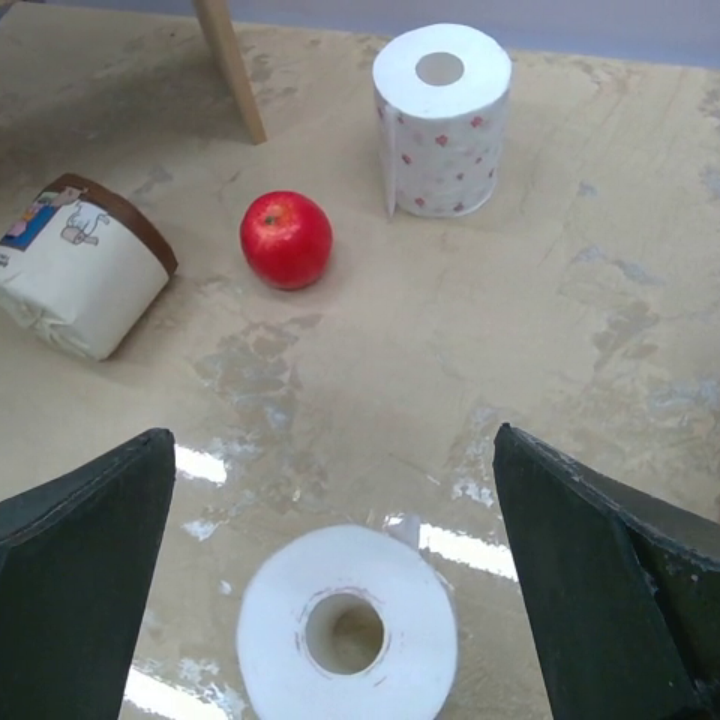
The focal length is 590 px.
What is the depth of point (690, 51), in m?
0.575
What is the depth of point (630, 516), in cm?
8.7
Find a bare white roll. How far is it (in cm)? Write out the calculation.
Pixel: (341, 570)
Endpoints: (239, 622), (455, 622)
Size in the image = 455 − 239 = 216 px
True size ≈ 10.8 cm
Depth = focal length × true size / size in the image = 590 × 10.8 / 216 = 29.5 cm
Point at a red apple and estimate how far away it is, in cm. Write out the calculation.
Pixel: (287, 231)
Endpoints: (286, 191), (286, 288)
Size in the image = 288 − 191 = 97 px
True size ≈ 7.8 cm
Depth = focal length × true size / size in the image = 590 × 7.8 / 97 = 47.4 cm
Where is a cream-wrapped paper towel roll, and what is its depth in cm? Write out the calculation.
Pixel: (83, 263)
Endpoints: (21, 218), (137, 318)
Size in the image = √((137 − 21)² + (318 − 218)²) = 153 px
True size ≈ 11.6 cm
Depth = focal length × true size / size in the image = 590 × 11.6 / 153 = 44.7 cm
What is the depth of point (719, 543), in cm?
7.5
